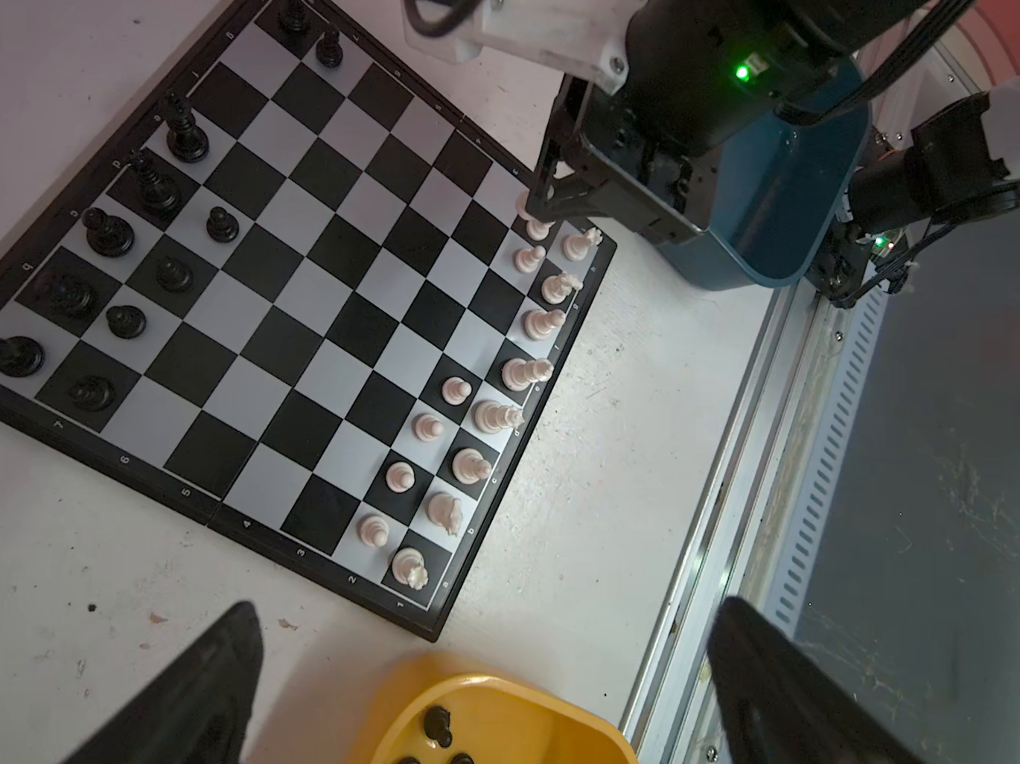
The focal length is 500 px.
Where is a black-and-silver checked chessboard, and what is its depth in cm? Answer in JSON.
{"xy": [362, 296], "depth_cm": 29.9}
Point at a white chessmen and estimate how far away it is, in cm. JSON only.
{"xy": [521, 370], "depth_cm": 31.7}
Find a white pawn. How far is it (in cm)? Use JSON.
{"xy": [541, 321], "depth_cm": 33.1}
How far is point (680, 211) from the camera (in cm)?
19.1
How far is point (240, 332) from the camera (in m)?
0.272
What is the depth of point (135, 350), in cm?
25.3
